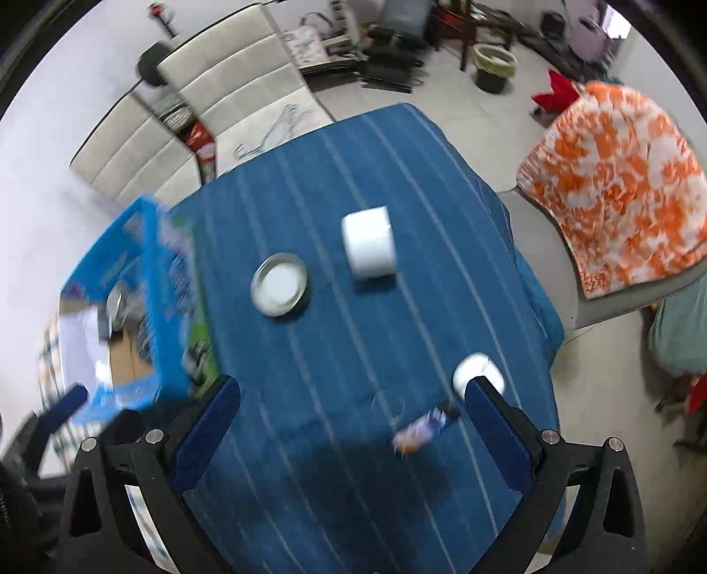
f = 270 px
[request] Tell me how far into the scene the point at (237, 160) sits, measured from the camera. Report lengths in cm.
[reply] About 72.3 cm.
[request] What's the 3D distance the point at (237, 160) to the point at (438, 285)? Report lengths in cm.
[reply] About 76.6 cm.
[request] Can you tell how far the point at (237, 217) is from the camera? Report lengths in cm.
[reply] About 32.6 cm.
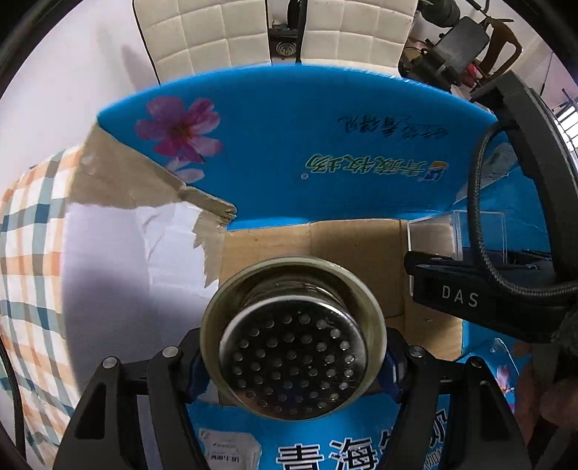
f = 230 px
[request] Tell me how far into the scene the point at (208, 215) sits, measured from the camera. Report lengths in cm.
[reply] About 17.8 cm.
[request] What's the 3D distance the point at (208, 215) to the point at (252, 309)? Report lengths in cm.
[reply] About 12.6 cm.
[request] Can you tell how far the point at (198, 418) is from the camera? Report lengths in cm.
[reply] About 12.2 cm.
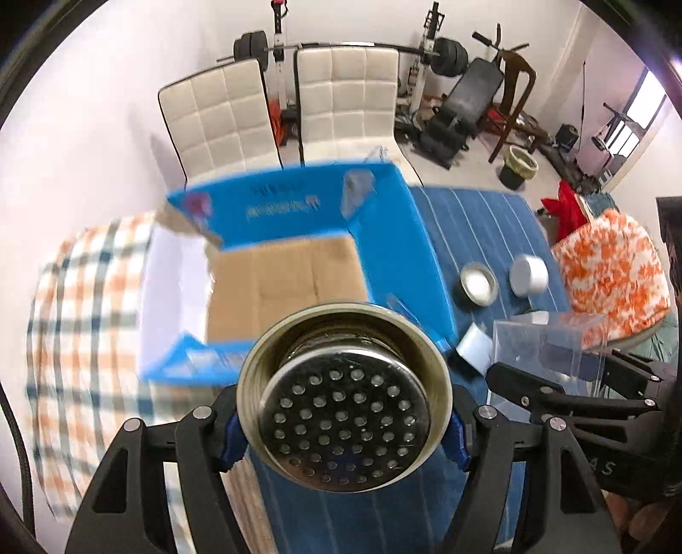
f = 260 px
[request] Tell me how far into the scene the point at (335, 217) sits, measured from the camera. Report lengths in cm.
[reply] About 37.5 cm.
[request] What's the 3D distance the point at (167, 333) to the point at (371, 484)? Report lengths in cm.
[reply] About 30.0 cm.
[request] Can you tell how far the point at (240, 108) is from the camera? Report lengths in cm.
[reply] About 70.8 cm.
